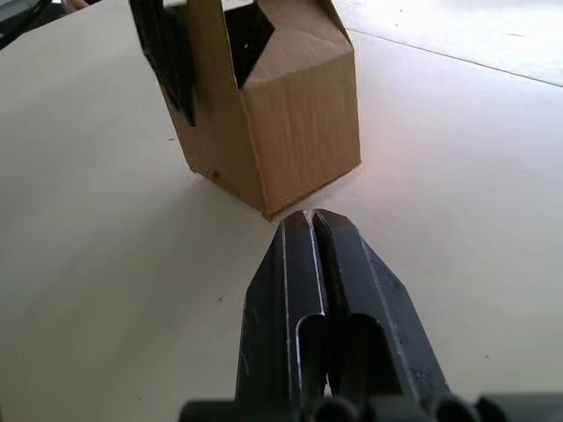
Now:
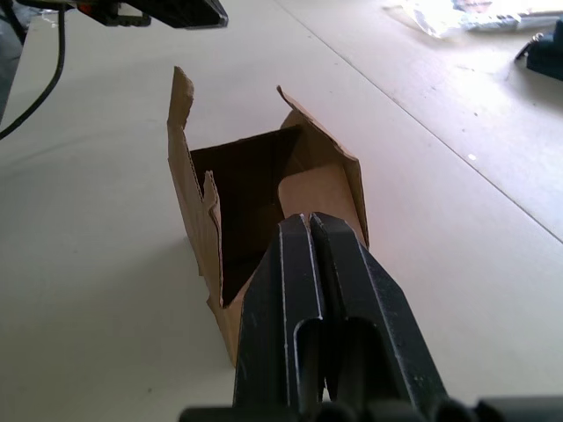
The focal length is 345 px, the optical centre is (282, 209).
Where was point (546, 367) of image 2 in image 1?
[531, 153]
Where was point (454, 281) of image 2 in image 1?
[436, 128]
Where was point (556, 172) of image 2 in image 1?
[479, 30]
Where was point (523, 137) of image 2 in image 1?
[443, 16]
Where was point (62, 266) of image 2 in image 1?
[88, 248]
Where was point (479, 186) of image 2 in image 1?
[425, 60]
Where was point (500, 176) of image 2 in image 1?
[437, 48]
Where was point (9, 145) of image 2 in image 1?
out of view
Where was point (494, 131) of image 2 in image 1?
[418, 19]
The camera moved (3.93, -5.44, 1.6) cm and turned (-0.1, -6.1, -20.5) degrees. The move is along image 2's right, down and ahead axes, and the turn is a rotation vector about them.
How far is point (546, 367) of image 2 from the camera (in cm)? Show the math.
Match in image 1: (531, 153)
Lens distortion: small
Corrected for the turn = (531, 153) rotated by (0.1, 6.1, 20.5) degrees = (596, 253)
Shift in y = 253 - 367 = -114 px
Pixels from centre = 253 - 209 = 44 px
Depth = (focal length * move down - pixels from centre * move ahead) / shift = (345 * (-5.44) - 44 * 1.6) / (-114) = (-1876.8 - 70.4) / (-114) = -1947.2 / (-114) = 17.1 cm
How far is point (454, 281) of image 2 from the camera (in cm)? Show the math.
Match in image 1: (436, 128)
Lens distortion: small
Corrected for the turn = (436, 128) rotated by (0.1, 6.1, 20.5) degrees = (502, 192)
Shift in y = 192 - 281 = -89 px
Pixels from centre = 192 - 209 = -17 px
Depth = (focal length * move down - pixels from centre * move ahead) / shift = (345 * (-5.44) - (-17) * 1.6) / (-89) = (-1876.8 - (-27.2)) / (-89) = -1849.6 / (-89) = 20.8 cm
